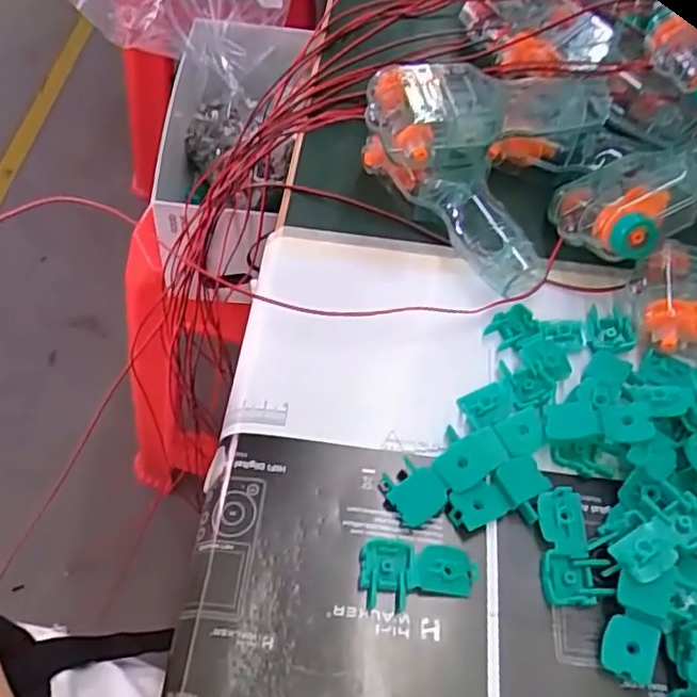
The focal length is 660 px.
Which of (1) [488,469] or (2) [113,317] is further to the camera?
(2) [113,317]

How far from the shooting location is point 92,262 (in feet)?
3.784

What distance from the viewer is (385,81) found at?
331mm

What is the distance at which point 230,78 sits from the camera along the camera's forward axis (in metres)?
0.547

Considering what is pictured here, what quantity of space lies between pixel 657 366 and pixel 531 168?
137 mm

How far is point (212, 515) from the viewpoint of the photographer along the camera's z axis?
26.6 cm

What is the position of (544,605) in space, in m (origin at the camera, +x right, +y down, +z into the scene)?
(0.075, 0.099, 0.252)

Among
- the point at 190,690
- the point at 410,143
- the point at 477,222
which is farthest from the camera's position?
the point at 477,222

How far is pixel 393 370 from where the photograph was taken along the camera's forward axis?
0.328 meters

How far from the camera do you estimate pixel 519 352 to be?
31.0 cm

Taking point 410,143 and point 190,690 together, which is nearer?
point 190,690

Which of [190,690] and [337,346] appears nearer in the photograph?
[190,690]

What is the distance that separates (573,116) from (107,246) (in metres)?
0.945

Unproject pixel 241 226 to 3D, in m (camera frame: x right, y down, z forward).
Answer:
(-0.085, -0.097, 0.525)

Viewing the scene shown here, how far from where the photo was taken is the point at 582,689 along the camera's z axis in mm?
238

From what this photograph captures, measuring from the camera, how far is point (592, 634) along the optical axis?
0.248 meters

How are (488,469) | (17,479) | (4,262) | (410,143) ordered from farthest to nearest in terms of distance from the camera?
(4,262)
(17,479)
(410,143)
(488,469)

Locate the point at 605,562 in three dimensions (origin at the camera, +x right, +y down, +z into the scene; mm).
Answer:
(100, 83, 255)

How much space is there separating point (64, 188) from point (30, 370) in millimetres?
344

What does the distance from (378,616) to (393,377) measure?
0.121 metres

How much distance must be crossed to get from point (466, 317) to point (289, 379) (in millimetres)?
91

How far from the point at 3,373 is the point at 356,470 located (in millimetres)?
1015

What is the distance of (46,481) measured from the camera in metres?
1.104
